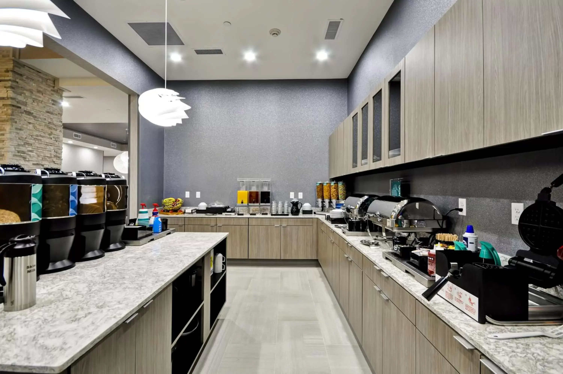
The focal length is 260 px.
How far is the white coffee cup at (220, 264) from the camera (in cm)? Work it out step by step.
Endpoints: (219, 252), (219, 273)
Real size ≈ 20.4 cm
Apparent size = 273 − 252 = 21 px
Depth = focal length × real size / apparent size = 260 × 20.4 / 21 = 252.6 cm
